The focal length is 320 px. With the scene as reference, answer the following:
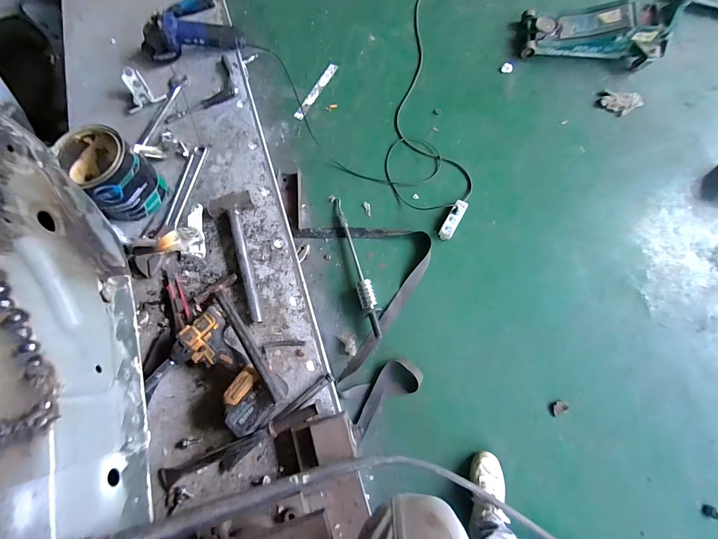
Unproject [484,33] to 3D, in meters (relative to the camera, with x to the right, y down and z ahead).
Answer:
(0.726, -1.360, 1.850)

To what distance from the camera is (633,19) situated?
1.636 metres

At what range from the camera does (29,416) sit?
0.799 feet

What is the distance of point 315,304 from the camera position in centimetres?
125.9

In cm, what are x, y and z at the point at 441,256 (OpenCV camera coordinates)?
(33.4, -5.4, 129.2)

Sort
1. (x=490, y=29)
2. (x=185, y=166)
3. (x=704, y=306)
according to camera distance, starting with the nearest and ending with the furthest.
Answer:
(x=185, y=166)
(x=704, y=306)
(x=490, y=29)

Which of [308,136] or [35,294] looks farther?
[308,136]

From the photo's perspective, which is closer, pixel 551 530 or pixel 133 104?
pixel 133 104

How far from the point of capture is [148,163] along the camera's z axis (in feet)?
2.641

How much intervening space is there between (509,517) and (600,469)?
14.70 inches

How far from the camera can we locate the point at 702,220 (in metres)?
1.447

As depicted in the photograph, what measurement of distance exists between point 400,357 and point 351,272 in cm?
37.4

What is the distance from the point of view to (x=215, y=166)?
0.846 meters

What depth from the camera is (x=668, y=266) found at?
1.337 metres

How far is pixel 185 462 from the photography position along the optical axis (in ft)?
2.091

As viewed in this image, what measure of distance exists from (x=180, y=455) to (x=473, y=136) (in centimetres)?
156.2

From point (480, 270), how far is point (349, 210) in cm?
60.6

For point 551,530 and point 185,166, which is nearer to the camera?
point 185,166

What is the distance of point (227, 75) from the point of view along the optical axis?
0.932 meters

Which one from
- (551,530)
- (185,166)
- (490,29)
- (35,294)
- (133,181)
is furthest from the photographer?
(490,29)

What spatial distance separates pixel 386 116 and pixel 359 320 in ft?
3.285

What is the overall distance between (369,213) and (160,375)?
97.4cm

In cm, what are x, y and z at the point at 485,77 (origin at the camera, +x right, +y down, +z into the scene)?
(64.9, -98.3, 164.3)
